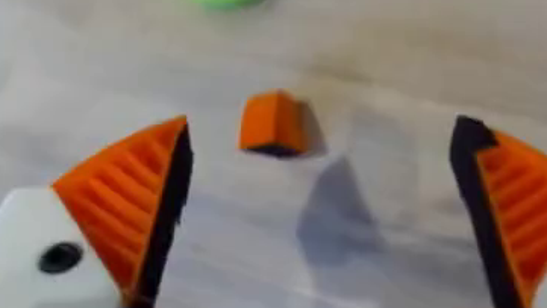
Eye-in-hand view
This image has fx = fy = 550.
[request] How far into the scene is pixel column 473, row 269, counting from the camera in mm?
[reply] 340
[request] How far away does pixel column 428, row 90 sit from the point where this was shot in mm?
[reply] 357
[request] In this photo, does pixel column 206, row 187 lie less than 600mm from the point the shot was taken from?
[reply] Yes.
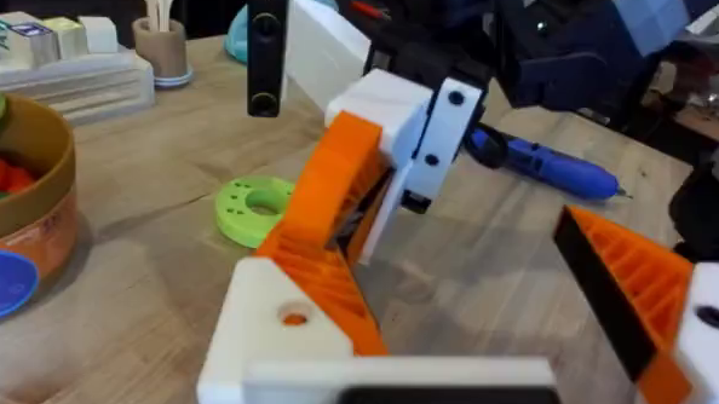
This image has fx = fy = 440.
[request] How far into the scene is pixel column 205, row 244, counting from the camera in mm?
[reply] 369
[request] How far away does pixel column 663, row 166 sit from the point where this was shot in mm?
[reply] 773
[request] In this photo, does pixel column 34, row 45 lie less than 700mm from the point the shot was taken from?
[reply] Yes.
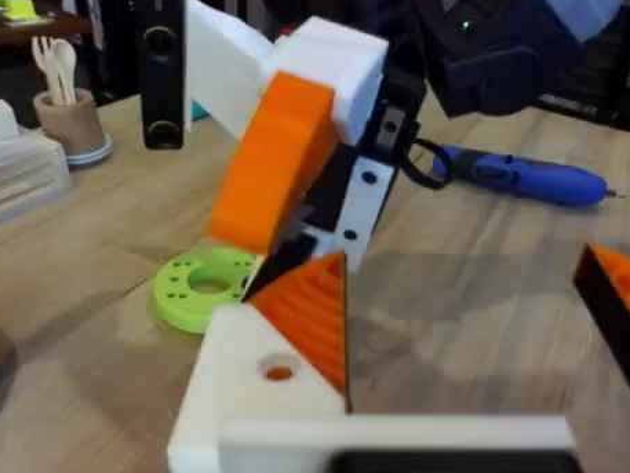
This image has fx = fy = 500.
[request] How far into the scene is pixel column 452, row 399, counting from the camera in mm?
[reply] 351
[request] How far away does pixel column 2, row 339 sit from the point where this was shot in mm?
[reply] 368
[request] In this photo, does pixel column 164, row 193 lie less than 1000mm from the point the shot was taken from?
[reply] Yes.
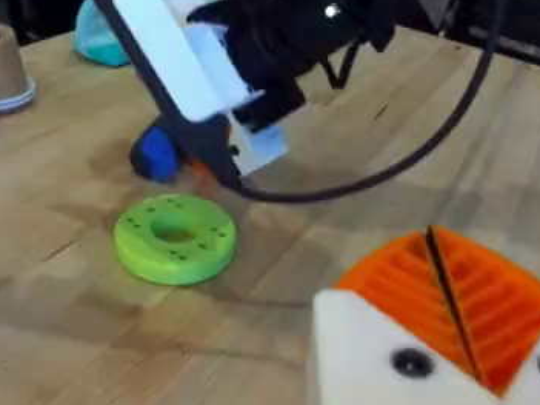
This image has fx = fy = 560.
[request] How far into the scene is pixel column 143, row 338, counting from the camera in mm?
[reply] 355
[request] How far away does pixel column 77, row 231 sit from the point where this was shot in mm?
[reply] 433
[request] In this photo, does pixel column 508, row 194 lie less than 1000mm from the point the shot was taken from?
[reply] Yes.
